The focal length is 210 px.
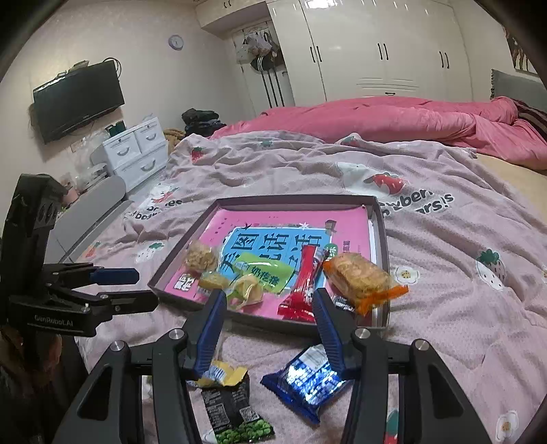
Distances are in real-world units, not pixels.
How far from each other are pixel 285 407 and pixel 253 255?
19.4cm

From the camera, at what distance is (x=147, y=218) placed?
44.4 centimetres

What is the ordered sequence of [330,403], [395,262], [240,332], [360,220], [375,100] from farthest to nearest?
[375,100], [360,220], [395,262], [240,332], [330,403]

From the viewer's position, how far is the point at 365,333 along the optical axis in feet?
0.24

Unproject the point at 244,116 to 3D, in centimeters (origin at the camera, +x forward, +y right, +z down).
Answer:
(295.3, -41.5, -197.0)

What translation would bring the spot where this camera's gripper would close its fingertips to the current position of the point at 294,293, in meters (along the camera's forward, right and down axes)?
(0.080, 0.024, 0.019)

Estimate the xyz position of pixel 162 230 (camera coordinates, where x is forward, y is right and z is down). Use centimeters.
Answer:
(41.1, -23.3, -1.8)

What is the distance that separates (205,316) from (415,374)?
0.303ft

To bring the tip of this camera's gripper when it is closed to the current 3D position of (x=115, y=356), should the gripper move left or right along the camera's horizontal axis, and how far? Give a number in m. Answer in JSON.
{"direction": "left", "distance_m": 0.061}

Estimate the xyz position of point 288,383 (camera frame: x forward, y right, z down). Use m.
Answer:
(0.145, 0.014, 0.120)

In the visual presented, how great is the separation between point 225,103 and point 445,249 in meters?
3.10

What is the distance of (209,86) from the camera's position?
2.13m

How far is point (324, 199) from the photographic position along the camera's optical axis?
340 millimetres

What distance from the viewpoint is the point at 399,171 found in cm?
37.3

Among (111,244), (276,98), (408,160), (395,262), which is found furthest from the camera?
(276,98)

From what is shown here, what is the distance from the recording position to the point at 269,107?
2875mm

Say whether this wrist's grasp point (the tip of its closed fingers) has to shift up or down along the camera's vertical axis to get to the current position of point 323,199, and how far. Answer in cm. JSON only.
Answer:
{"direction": "up", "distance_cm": 10.3}

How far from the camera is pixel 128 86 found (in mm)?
1160

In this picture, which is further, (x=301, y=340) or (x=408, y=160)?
(x=408, y=160)

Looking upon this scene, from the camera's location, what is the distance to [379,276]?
6.79 inches

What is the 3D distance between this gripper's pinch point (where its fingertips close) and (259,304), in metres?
0.11

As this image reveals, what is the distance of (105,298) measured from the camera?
113mm

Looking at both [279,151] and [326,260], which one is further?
[279,151]

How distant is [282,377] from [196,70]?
294.1cm

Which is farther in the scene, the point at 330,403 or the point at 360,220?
the point at 360,220

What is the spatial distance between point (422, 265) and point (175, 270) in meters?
0.35

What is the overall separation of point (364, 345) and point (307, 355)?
11.3 centimetres
